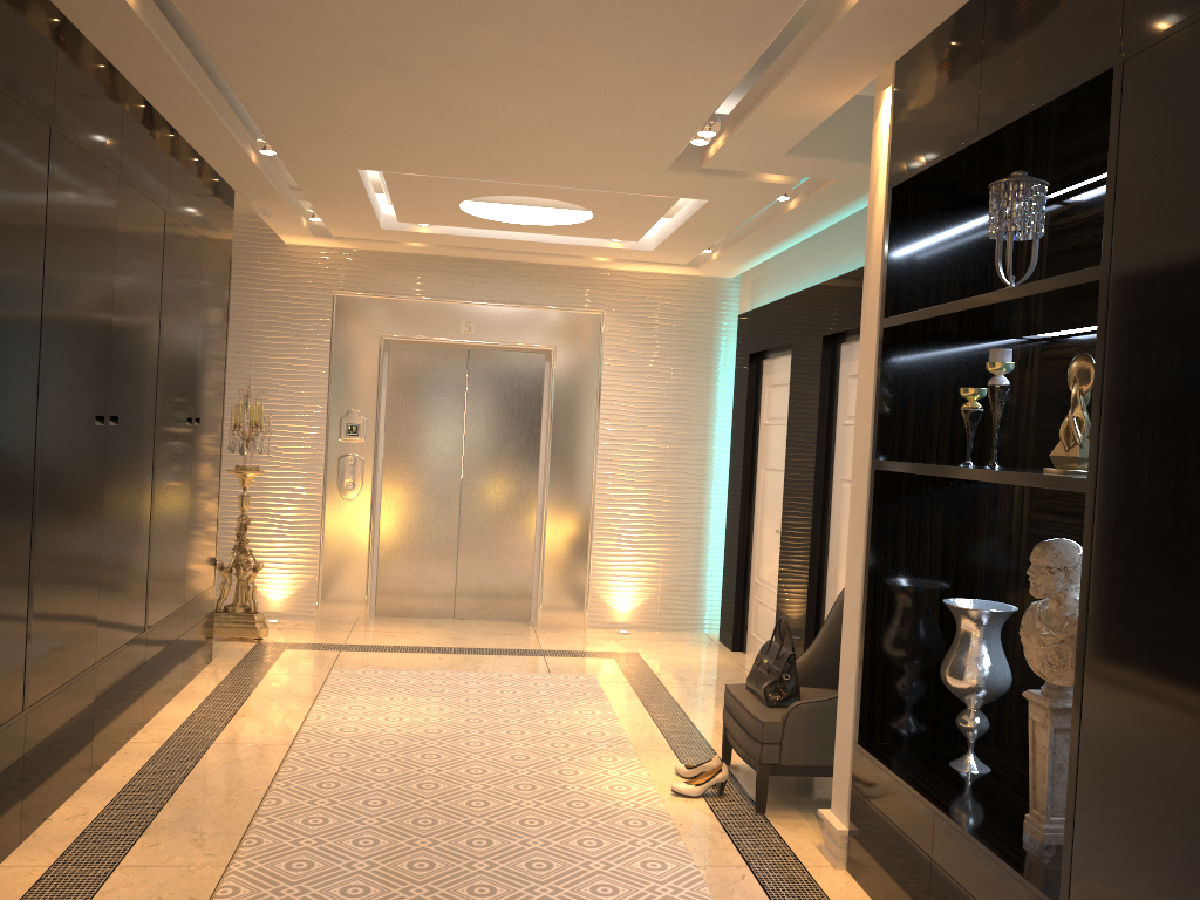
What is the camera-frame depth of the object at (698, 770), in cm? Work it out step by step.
Opposite edges: (675, 775), (722, 764)
True span across the line of sight ≈ 20.2 cm
Span in the image = √((722 − 675)² + (775 − 764)²) = 48 px
Focal length ≈ 1040 px
Distance from the camera = focal length × true span / span in the image = 1040 × 20.2 / 48 = 437.7 cm
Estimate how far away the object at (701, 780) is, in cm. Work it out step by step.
Opposite edges: (672, 792), (728, 770)
True span across the line of sight ≈ 24.3 cm
Span in the image = √((728 − 672)² + (792 − 770)²) = 60 px
Distance from the camera = focal length × true span / span in the image = 1040 × 24.3 / 60 = 421.2 cm
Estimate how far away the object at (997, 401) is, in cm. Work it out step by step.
Opposite edges: (990, 348), (972, 467)
True span across the line of sight ≈ 36.0 cm
Span in the image = √((990 − 972)² + (467 − 348)²) = 120 px
Distance from the camera = focal length × true span / span in the image = 1040 × 36.0 / 120 = 312.0 cm
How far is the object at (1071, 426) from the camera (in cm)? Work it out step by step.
Opposite edges: (1089, 354), (1061, 474)
True span across the line of sight ≈ 32.1 cm
Span in the image = √((1089 − 1061)² + (474 − 354)²) = 123 px
Distance from the camera = focal length × true span / span in the image = 1040 × 32.1 / 123 = 271.4 cm
